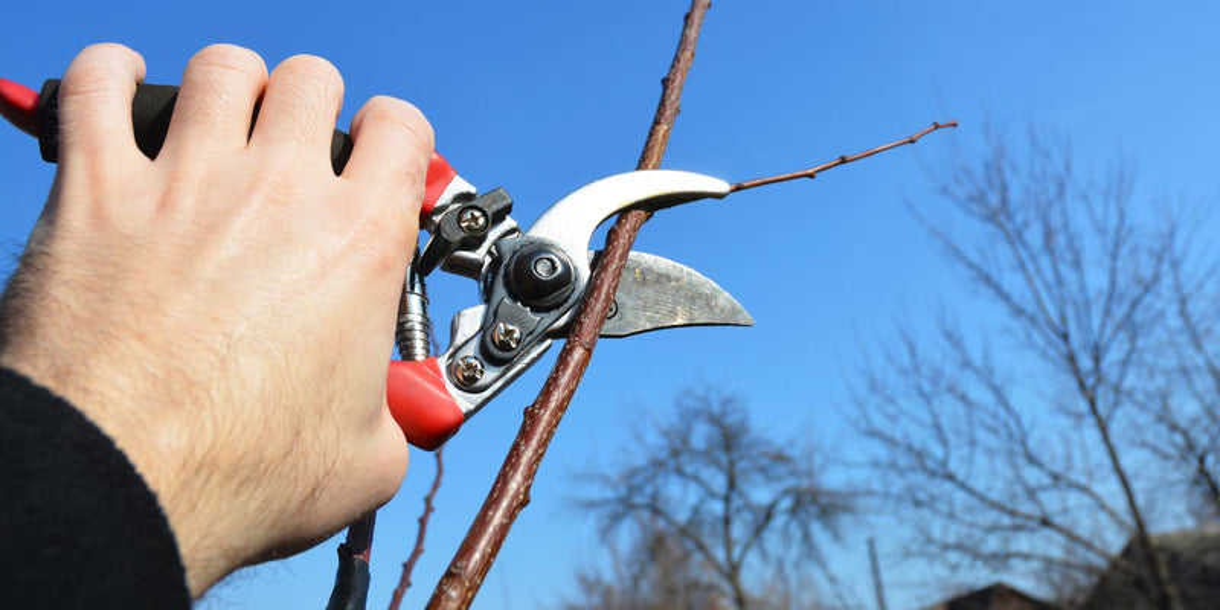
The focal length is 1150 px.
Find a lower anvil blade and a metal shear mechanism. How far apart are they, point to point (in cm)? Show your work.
Lower anvil blade: at (668, 299), depth ≈ 34.8 cm
Metal shear mechanism: at (534, 292), depth ≈ 32.6 cm
Offset across the image ≈ 3.9 cm
Depth offset = 34.8 − 32.6 = 2.2 cm
Straight-line distance = √(offset across the image² + depth offset²) = √(3.9² + 2.2²) = 4.5 cm
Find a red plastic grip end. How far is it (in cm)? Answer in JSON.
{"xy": [423, 403], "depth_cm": 28.6}
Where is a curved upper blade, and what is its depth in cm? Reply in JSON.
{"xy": [616, 200], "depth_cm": 33.6}
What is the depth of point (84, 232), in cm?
22.4
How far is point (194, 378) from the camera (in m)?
0.209
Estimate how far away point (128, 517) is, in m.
0.185
